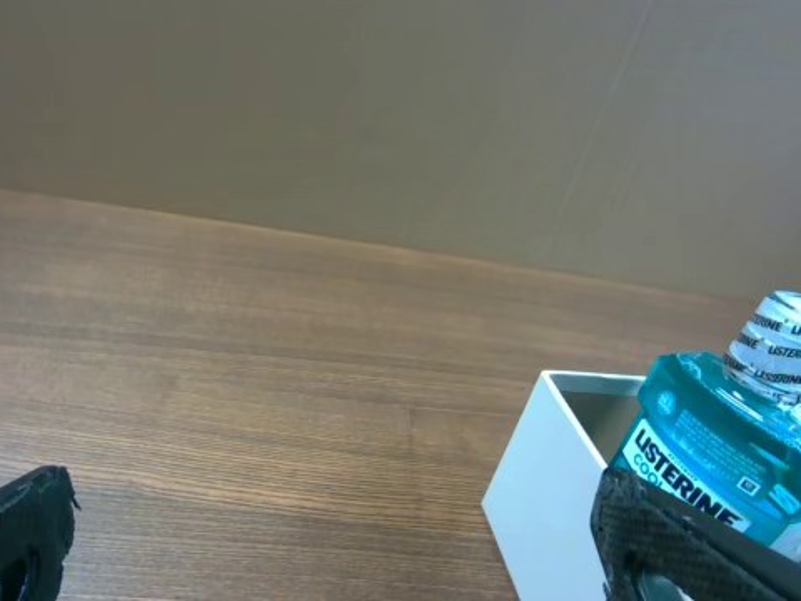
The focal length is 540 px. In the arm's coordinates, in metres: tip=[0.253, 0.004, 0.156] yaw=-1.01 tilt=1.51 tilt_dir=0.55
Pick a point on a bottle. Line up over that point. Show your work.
Bottle: pixel (728, 451)
Spot straight below the gripper: below the image
Error right in the image ≈ 0.165 m
Error up in the image ≈ 0.089 m
Image right, in the arm's axes = (cos(yaw), sin(yaw)) = (cos(-1.01), sin(-1.01)) = (0.532, -0.847)
Image up, in the arm's axes = (-sin(yaw), cos(yaw)) = (0.847, 0.532)
Move = error right × image right + error up × image up = 0.165 × (0.532, -0.847) + 0.089 × (0.847, 0.532) = (0.163, -0.092) m
Goal = tip + move = (0.253, 0.004) + (0.163, -0.092) = (0.416, -0.088) m
Distance to move = √(0.163² + (-0.092)²) = 0.187 m
Lined up to begin with (within 0.02 m)? 0.187 ≥ 0.02, so no
